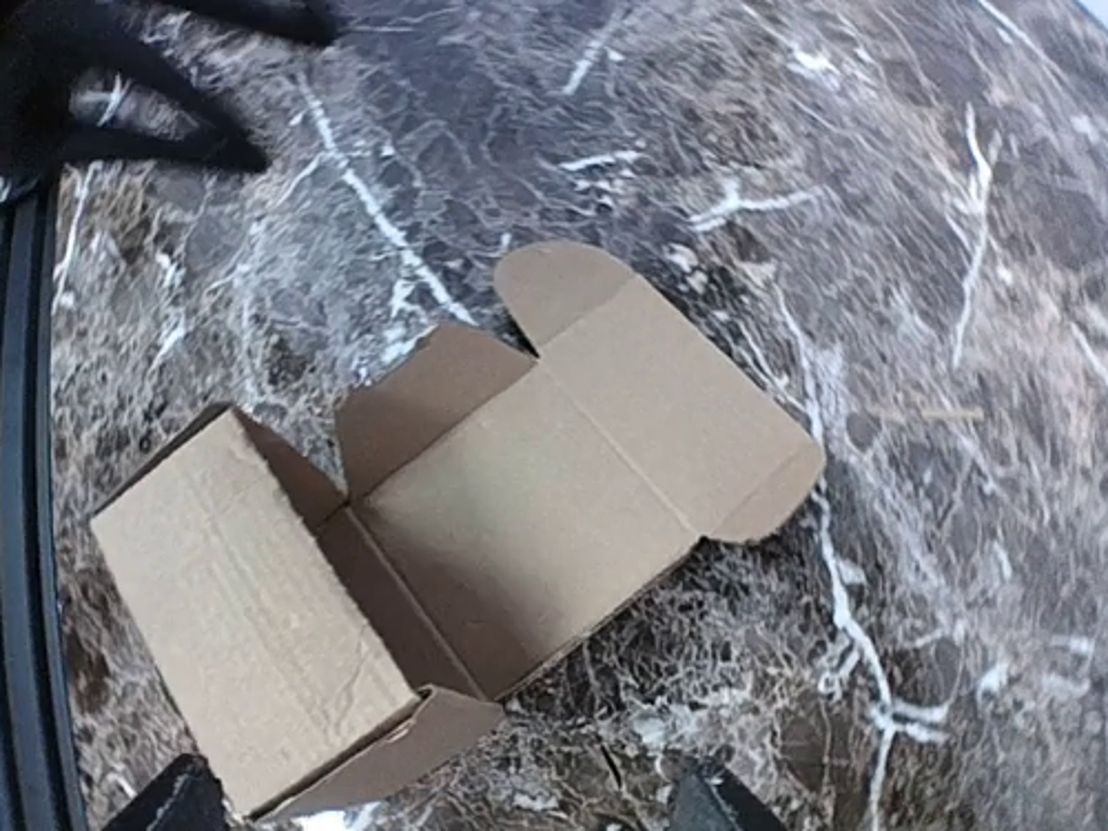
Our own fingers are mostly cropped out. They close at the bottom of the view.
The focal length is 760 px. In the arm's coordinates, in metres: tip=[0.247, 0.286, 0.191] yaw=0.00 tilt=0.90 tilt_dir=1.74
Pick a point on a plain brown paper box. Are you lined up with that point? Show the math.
Plain brown paper box: pixel (342, 639)
Where the gripper would land if it went straight down: (556, 762)
Gap right in the image ≈ -0.046 m
Gap up in the image ≈ 0.035 m
Image right, in the arm's axes = (cos(yaw), sin(yaw)) = (cos(0.00), sin(0.00)) = (1.000, 0.000)
Image up, in the arm's axes = (-sin(yaw), cos(yaw)) = (0.000, 1.000)
Move = gap right × image right + gap up × image up = -0.046 × (1.000, 0.000) + 0.035 × (0.000, 1.000) = (-0.046, 0.035) m
Goal = tip + move = (0.247, 0.286) + (-0.046, 0.035) = (0.201, 0.321) m
Distance to move = √((-0.046)² + 0.035²) = 0.058 m
Lined up (within 0.02 m)? 0.058 ≥ 0.02, so no
